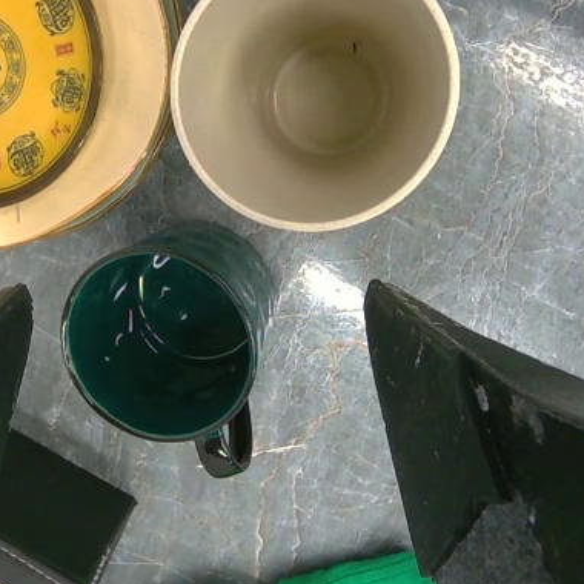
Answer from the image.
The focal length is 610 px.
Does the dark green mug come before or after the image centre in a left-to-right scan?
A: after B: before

B

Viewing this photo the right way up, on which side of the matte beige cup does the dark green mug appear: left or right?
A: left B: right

A

